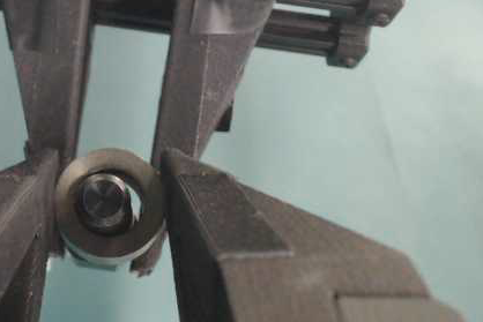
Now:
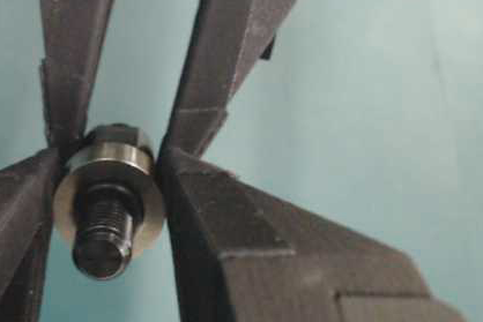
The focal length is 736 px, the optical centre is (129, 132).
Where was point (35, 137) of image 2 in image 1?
hidden
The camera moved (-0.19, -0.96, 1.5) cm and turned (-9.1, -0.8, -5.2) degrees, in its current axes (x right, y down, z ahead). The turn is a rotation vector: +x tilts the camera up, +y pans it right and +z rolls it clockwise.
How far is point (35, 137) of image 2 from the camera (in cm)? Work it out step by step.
In image 1: hidden, so can't triangulate
Depth ≈ 20.9 cm
